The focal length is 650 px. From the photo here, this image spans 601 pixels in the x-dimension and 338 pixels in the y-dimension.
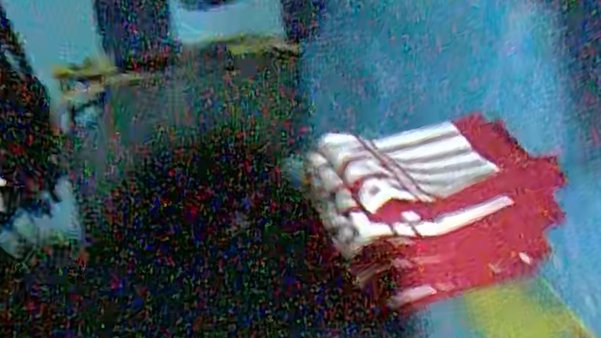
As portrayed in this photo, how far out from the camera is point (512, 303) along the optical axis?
0.846 m

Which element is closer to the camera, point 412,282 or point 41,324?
point 41,324

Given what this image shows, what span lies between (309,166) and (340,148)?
50 mm

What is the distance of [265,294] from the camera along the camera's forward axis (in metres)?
0.852

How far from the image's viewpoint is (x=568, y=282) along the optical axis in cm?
82.3

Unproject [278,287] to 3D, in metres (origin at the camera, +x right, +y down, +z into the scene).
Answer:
(-0.029, 0.156, 0.852)

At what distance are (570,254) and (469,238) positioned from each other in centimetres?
12.8

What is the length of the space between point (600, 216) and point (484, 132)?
22.0cm

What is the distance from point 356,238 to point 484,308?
20.1 cm

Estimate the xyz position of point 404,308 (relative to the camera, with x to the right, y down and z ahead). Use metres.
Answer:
(0.139, 0.186, 0.867)

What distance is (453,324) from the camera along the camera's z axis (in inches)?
33.89

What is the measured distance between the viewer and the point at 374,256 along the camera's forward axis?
82.3 centimetres

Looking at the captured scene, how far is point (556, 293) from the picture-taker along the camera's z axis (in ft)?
2.716

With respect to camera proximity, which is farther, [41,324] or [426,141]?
[426,141]

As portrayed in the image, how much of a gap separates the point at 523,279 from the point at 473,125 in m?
0.241

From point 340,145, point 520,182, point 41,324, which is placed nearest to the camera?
point 41,324

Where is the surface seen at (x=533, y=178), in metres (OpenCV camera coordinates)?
(0.282, 0.011, 0.794)

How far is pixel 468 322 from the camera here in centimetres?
85.9

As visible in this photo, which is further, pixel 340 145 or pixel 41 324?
pixel 340 145

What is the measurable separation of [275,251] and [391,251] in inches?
5.84

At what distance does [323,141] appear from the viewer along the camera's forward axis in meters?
0.927

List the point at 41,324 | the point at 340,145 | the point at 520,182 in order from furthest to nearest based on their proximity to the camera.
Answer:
1. the point at 340,145
2. the point at 520,182
3. the point at 41,324

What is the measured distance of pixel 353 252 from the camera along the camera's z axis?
0.823 m
